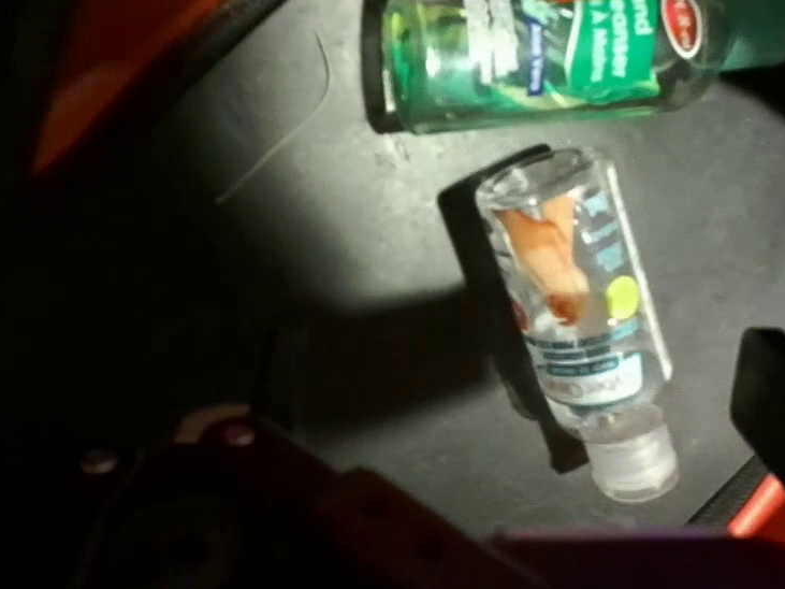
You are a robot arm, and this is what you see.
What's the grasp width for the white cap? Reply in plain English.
It measures about 23 millimetres.
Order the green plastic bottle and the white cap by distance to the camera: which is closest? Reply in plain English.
I'd say the green plastic bottle.
